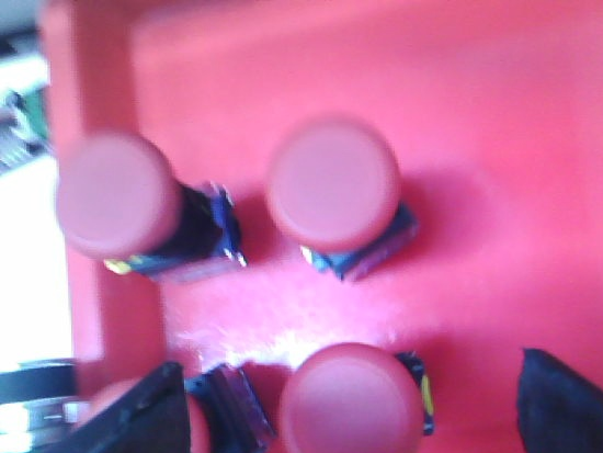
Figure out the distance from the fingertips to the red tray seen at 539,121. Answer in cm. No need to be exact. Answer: approx 16 centimeters
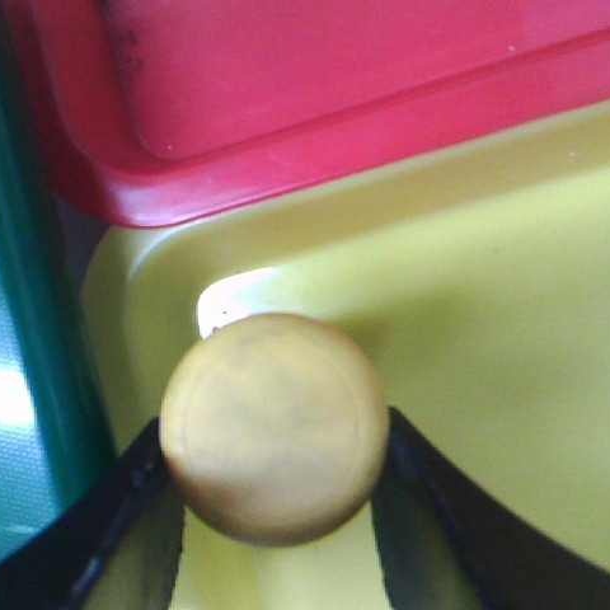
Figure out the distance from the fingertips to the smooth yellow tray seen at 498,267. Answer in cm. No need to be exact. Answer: approx 10 centimeters
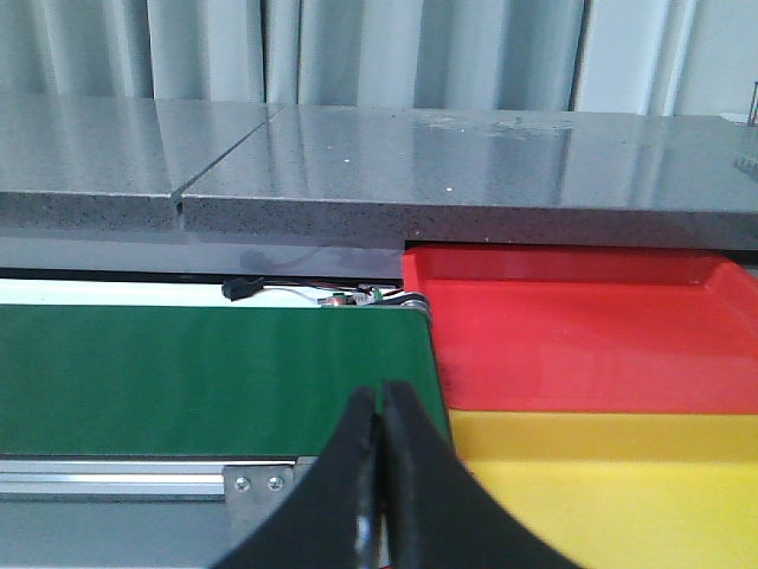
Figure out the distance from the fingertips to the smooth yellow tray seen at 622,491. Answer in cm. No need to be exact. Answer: approx 29 centimeters
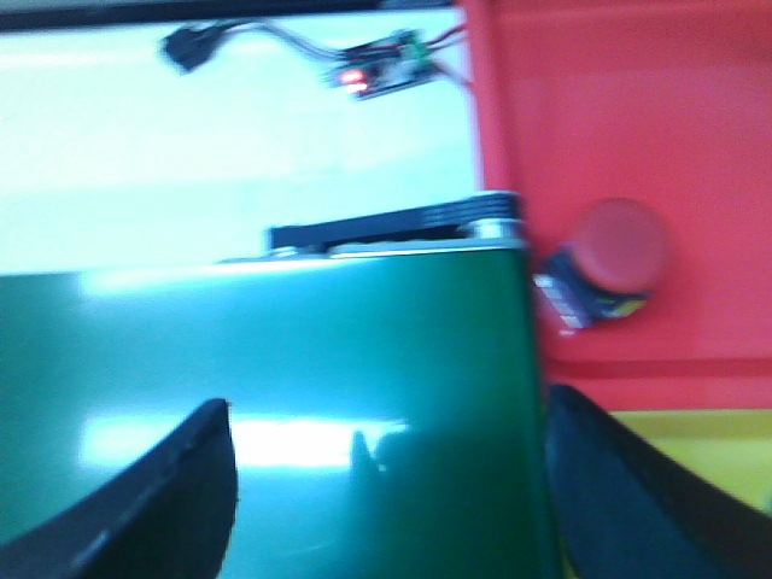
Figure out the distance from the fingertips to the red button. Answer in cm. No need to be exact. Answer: approx 15 centimeters
